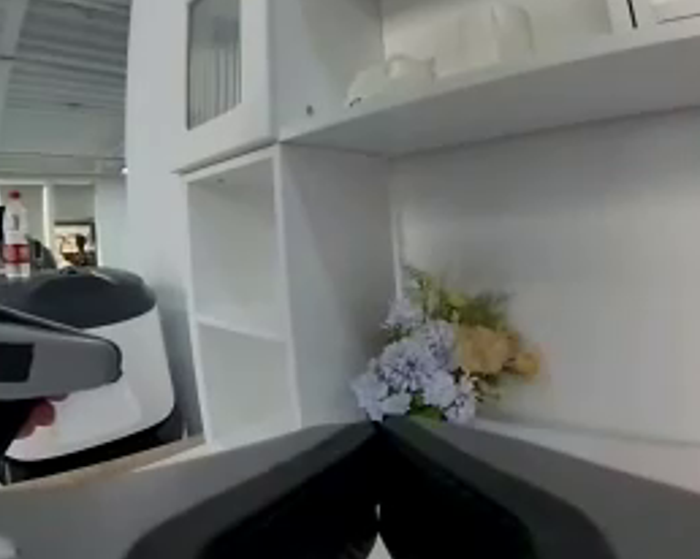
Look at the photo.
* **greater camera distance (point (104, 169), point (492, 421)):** Point (104, 169)
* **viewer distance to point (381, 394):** 47.1 cm
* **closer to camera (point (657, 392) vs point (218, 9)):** Point (657, 392)
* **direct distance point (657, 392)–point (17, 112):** 465.3 cm
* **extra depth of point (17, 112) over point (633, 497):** 299.6 cm
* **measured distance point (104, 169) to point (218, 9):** 517.3 cm
